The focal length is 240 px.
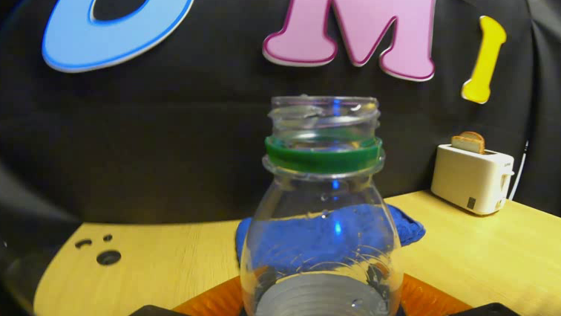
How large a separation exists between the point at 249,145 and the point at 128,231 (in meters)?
0.308

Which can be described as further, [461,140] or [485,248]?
[461,140]

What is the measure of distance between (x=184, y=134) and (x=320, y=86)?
0.220 meters

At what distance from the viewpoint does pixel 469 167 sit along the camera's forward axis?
35.1 centimetres

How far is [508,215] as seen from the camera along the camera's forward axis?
32.4cm

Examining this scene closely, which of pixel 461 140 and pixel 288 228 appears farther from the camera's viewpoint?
pixel 461 140

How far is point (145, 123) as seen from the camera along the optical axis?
30.2 cm

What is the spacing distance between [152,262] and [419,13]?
680mm

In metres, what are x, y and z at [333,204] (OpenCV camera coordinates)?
(0.019, 0.019, 0.081)

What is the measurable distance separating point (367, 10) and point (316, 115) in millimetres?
367

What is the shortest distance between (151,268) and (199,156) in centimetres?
21.2

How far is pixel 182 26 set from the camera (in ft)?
0.848

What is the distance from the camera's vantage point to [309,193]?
0.272ft

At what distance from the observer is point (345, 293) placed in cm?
7.3

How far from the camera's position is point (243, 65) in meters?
0.308

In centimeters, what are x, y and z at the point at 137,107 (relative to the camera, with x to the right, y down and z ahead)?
(-20.8, -7.9, 28.9)

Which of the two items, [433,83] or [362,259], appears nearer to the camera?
[362,259]

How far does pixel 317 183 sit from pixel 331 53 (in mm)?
312

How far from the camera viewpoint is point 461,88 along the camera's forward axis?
38.5 centimetres

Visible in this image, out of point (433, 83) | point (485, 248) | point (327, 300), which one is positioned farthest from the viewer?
point (433, 83)

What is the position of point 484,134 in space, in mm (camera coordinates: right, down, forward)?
(502, -68, 426)

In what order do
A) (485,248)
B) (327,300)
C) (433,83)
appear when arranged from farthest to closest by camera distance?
(433,83) > (485,248) > (327,300)

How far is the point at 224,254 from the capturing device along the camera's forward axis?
12.93 inches
